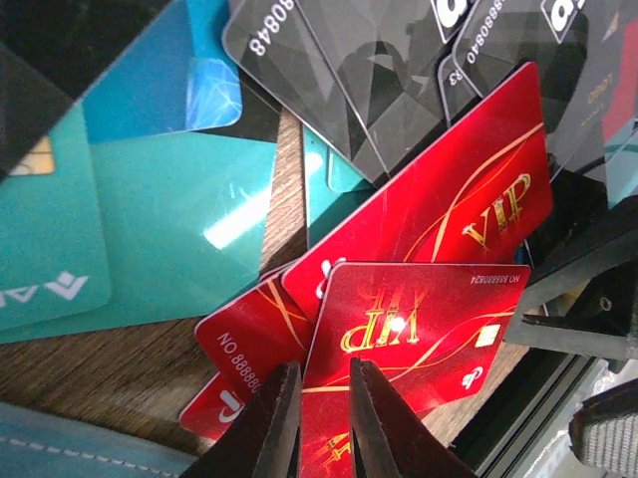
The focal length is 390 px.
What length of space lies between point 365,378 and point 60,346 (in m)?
0.056

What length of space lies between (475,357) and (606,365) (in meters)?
0.214

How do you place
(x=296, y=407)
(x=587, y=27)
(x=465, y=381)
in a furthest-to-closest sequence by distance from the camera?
1. (x=465, y=381)
2. (x=587, y=27)
3. (x=296, y=407)

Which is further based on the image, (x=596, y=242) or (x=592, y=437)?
(x=596, y=242)

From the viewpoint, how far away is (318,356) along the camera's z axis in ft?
0.313

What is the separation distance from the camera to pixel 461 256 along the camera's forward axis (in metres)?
0.112

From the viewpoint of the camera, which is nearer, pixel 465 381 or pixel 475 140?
pixel 475 140

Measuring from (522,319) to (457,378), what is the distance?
3.7 cm

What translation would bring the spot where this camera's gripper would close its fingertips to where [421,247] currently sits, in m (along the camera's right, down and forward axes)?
(0.025, -0.033, 0.006)

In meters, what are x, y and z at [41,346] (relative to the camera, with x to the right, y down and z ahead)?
(-0.046, 0.017, 0.063)

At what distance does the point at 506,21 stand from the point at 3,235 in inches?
4.30

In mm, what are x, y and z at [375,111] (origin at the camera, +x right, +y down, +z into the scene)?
(11, -28, 82)

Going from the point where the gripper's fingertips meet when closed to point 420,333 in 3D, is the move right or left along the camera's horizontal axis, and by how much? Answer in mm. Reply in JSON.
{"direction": "right", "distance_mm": 28}

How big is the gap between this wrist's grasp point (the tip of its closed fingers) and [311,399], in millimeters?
8

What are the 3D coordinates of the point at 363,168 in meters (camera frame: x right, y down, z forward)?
(0.009, -0.016, 0.086)

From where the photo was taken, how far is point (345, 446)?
117 mm

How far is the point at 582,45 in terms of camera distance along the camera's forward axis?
4.53 inches

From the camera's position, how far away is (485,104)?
0.311 feet

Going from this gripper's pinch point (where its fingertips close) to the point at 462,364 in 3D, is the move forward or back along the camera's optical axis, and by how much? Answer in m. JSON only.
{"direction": "forward", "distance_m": 0.039}

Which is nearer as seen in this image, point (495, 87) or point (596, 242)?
point (495, 87)

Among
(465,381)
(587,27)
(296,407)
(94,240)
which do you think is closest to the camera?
(94,240)

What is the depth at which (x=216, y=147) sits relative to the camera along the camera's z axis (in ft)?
0.222

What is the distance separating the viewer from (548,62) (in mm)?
107

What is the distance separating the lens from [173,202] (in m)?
0.067

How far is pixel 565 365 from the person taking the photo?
23.4cm
